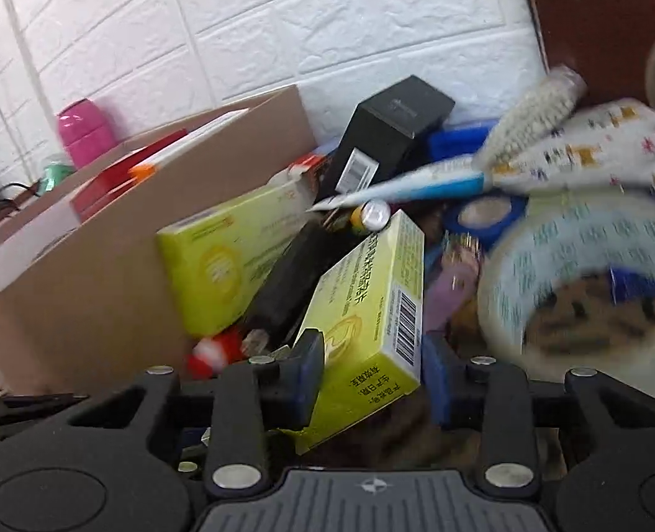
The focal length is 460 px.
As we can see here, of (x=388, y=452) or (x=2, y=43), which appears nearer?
(x=388, y=452)

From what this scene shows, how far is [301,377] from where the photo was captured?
100 mm

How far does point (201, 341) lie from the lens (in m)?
0.273

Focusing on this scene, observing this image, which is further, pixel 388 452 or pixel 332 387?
pixel 388 452

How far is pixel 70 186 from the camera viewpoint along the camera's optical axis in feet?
1.511

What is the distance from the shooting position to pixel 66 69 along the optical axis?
53.1 cm

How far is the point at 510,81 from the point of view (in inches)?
13.01

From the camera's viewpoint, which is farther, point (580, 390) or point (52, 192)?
point (52, 192)

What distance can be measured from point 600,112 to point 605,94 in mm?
46

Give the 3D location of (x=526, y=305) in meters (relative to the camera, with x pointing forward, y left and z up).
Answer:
(0.198, -0.089, -0.019)

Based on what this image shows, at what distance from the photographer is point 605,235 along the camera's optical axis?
0.180 metres

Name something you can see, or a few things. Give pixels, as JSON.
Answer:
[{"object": "yellow box", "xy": [365, 319]}]

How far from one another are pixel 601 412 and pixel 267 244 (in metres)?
0.261

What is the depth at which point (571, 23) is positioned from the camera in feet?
0.881

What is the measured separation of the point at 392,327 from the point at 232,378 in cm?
5.7

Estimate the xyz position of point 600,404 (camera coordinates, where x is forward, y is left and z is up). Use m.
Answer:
(0.071, -0.049, -0.026)

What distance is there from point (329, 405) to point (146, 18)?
475 millimetres

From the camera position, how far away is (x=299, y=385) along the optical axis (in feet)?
0.317
